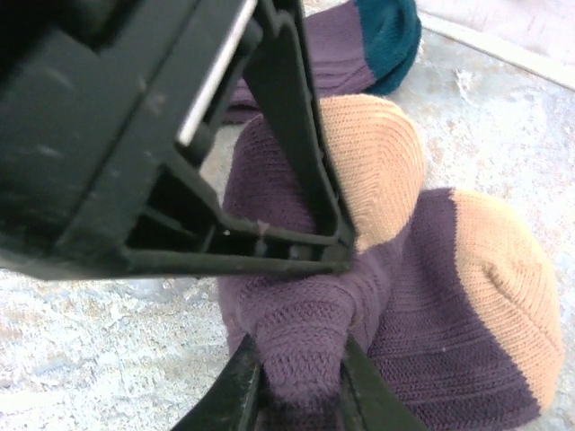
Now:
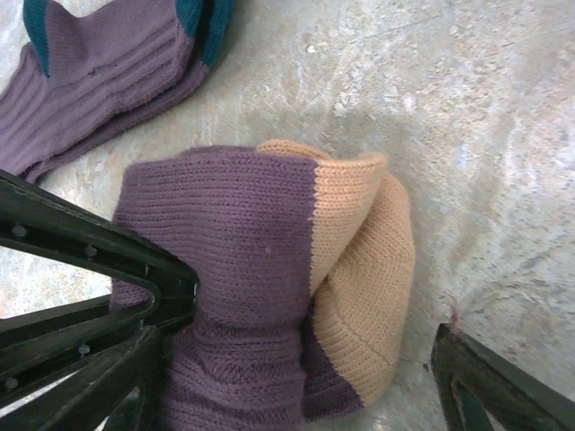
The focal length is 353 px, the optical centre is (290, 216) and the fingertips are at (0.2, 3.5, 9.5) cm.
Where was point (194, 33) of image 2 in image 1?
[380, 77]
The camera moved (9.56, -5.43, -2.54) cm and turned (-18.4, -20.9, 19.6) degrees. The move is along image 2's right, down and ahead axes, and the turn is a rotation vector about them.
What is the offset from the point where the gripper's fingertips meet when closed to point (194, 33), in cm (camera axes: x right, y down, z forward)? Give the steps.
Match in image 1: (380, 77)
Lens distortion: small
With the camera's turn undone = (380, 77) rotated by (18.4, 20.9, -19.6) degrees = (477, -185)
Shift in x = 477 − 194 = 283 px
Pixels from centre = 477 − 290 = 187 px
Depth = (focal length × move right − pixels from centre × move ahead) / shift = (353 × 9.56 − 187 × (-2.54)) / 283 = (3374.68 − (-474.98)) / 283 = 3849.66 / 283 = 13.6 cm
Right of the camera = (x − centre x) × depth / focal length = (194 − 290) × 13.6 / 353 = -3.7 cm
Down from the camera = (y − centre y) × depth / focal length = (33 − 216) × 13.6 / 353 = -7.1 cm
From the fingertips = (right, down, depth) − fingertips = (-3.7, -7.1, 13.6) − (0.2, 3.5, 9.5) = (-3.9, -10.6, 4.1) cm
Between the fingers? no
